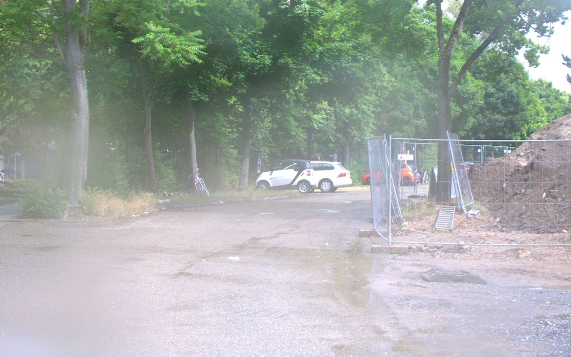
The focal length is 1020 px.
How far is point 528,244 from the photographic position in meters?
18.9

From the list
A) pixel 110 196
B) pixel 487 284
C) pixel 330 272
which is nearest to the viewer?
pixel 487 284

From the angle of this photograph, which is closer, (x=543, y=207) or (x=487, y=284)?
(x=487, y=284)

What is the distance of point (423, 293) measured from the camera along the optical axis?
13.0 m

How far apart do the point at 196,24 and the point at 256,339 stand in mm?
19786

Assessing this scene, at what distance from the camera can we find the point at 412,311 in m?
11.8

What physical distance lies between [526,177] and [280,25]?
1067 centimetres

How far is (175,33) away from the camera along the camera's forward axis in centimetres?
2720

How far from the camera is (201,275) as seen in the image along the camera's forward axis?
47.9ft

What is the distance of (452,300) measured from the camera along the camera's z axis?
12.6 meters

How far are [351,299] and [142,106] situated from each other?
83.9ft

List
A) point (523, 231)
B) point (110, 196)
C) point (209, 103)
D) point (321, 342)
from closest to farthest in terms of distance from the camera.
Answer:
1. point (321, 342)
2. point (523, 231)
3. point (110, 196)
4. point (209, 103)

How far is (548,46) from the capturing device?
2836 cm

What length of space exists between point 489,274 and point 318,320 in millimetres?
5083

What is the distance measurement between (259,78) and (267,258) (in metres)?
20.0

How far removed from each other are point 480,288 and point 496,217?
1128cm

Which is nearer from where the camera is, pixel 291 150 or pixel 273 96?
pixel 273 96

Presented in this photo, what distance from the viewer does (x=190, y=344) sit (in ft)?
30.4

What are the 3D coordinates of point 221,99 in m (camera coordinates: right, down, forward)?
(-2.29, -2.75, 37.63)

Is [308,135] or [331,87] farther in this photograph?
[308,135]

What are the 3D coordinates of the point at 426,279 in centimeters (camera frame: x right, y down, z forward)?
(200, 146, 1428)

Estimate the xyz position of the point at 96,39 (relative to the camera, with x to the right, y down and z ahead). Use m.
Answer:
(-4.56, -3.29, 24.83)

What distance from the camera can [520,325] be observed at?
10785 millimetres
